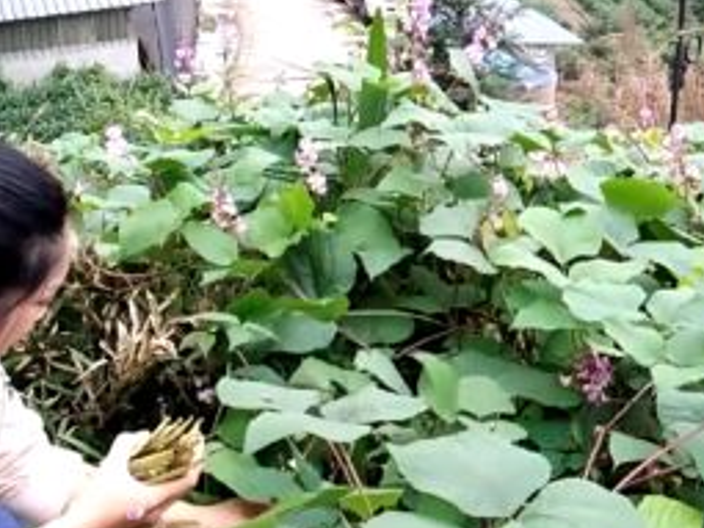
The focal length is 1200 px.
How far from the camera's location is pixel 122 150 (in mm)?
1469

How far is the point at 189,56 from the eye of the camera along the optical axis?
5.64 feet

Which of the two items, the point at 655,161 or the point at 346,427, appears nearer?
the point at 346,427

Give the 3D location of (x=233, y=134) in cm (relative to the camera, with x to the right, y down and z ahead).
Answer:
(-14, -16, 146)

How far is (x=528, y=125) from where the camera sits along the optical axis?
51.6 inches

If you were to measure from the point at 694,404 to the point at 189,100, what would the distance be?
93cm

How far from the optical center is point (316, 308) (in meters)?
1.09

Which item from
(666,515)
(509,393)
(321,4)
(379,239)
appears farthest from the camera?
(321,4)

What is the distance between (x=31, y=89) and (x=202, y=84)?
38.7 ft

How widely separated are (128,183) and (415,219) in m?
0.38

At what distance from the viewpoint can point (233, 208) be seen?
4.03ft

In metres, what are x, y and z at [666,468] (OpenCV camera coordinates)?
(0.24, 0.16, 0.90)

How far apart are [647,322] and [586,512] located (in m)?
0.29

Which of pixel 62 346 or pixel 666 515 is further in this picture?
pixel 62 346

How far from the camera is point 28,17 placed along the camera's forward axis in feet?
43.6

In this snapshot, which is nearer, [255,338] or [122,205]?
[255,338]

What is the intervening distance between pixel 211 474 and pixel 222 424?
72 millimetres

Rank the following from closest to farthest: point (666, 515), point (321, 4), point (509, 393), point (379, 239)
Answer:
point (666, 515) → point (509, 393) → point (379, 239) → point (321, 4)

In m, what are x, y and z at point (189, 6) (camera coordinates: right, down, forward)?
(-2.22, -3.52, 16.69)

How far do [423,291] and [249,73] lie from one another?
2.63ft

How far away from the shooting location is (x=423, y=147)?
1320mm

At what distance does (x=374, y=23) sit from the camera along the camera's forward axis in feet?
4.50

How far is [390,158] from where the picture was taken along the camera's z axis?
4.29 ft
